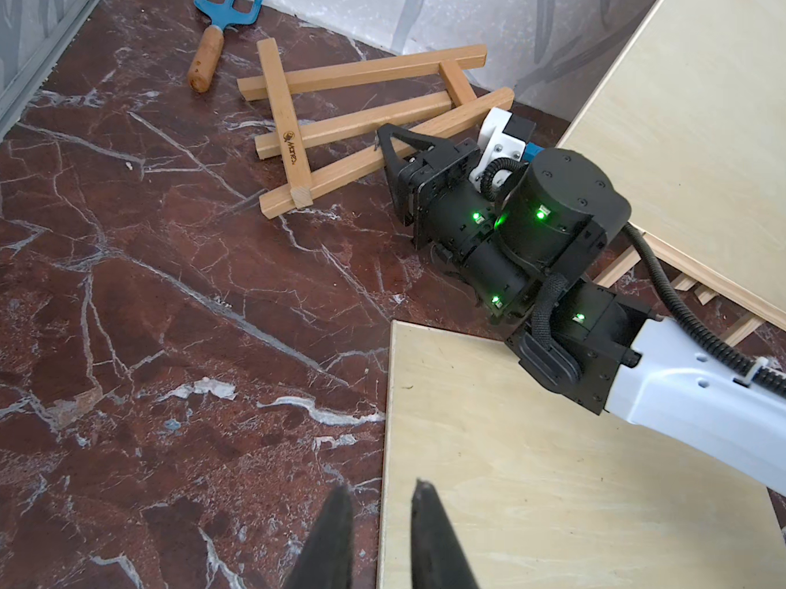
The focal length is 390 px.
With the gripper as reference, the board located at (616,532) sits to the right.
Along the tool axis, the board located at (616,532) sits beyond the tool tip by 0.158 m.
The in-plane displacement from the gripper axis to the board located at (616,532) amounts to 0.215 m to the right and 0.262 m down.
